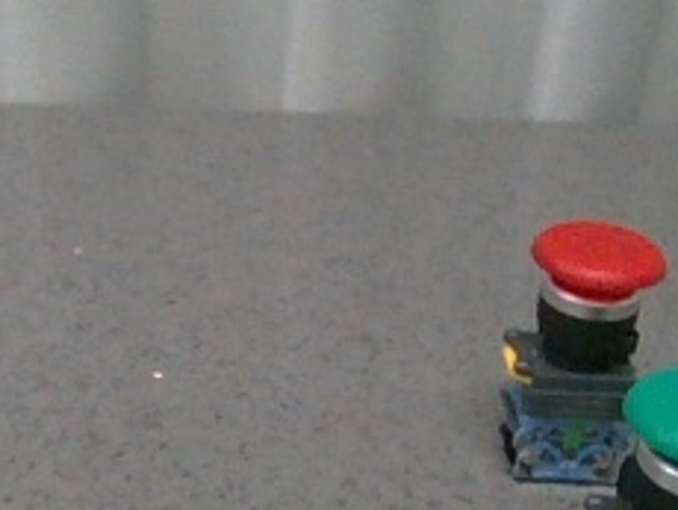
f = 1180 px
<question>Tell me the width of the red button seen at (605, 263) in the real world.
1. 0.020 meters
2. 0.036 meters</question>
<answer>2.</answer>
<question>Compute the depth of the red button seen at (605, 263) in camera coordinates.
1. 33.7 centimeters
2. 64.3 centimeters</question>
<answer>1.</answer>
